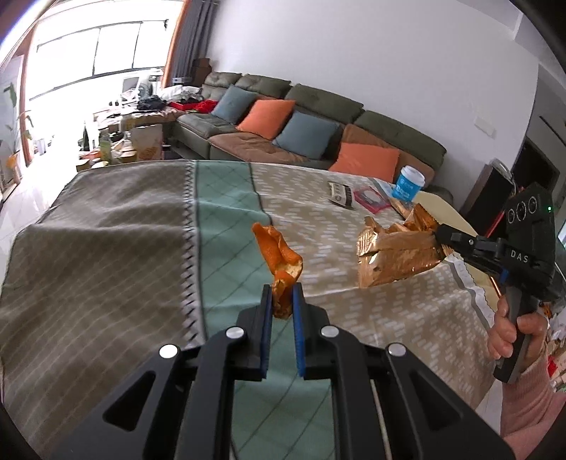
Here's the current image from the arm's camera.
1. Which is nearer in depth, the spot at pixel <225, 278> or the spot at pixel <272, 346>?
spot at pixel <272, 346>
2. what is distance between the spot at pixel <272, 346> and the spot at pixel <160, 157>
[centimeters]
106.5
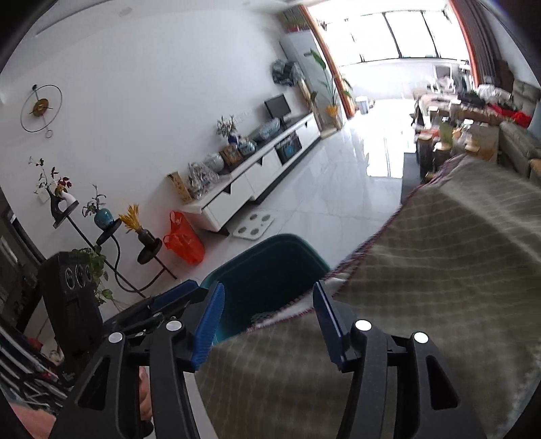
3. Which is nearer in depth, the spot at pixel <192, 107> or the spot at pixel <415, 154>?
spot at pixel <415, 154>
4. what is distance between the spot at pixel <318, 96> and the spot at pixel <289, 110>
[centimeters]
60.6
